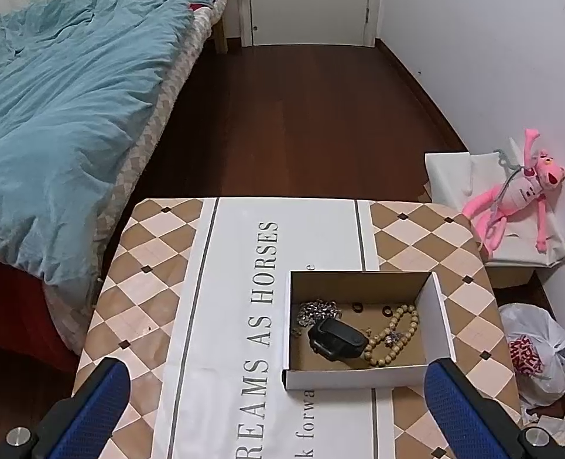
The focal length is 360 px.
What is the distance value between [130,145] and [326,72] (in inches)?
64.82

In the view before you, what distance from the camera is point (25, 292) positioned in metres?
0.484

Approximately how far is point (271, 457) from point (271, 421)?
0.042 meters

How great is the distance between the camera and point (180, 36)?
102.8 centimetres

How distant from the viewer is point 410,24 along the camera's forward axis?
1709 mm

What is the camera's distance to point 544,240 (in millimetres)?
816

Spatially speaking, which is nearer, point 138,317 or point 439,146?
point 138,317

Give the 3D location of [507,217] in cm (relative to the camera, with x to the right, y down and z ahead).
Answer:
(66.5, -4.7, 91.3)

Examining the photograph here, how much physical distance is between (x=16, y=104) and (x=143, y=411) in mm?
851

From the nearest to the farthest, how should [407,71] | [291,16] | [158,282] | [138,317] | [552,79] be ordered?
[138,317], [158,282], [552,79], [407,71], [291,16]

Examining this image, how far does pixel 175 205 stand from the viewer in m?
0.584

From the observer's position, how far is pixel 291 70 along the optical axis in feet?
6.625

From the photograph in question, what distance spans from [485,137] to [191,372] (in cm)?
129.7

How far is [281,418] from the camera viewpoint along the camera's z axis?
1.179ft

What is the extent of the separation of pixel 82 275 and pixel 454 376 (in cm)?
51.1

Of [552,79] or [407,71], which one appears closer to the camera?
[552,79]

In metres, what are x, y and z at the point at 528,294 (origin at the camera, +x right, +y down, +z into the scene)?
(0.763, 0.185, 0.911)

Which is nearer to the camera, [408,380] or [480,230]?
[408,380]

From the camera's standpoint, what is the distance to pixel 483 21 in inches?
40.48

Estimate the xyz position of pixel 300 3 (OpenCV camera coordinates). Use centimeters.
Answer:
(12.5, -152.5, 207.9)

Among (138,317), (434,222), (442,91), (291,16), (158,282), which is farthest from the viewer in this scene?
(291,16)

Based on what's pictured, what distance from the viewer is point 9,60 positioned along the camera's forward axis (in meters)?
1.166

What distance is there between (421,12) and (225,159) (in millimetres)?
1296
